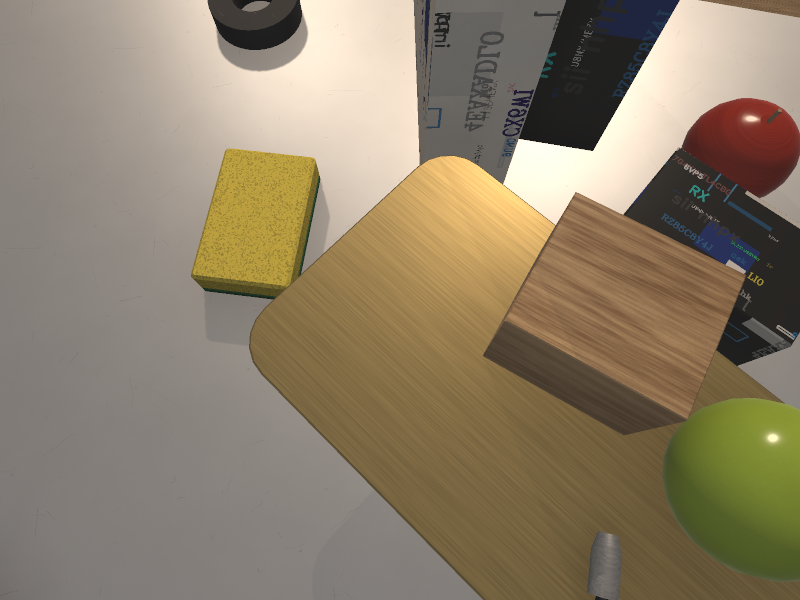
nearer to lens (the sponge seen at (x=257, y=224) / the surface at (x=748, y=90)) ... sponge seen at (x=257, y=224)
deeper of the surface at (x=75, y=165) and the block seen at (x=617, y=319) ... surface at (x=75, y=165)
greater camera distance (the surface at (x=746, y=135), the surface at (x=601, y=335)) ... surface at (x=746, y=135)
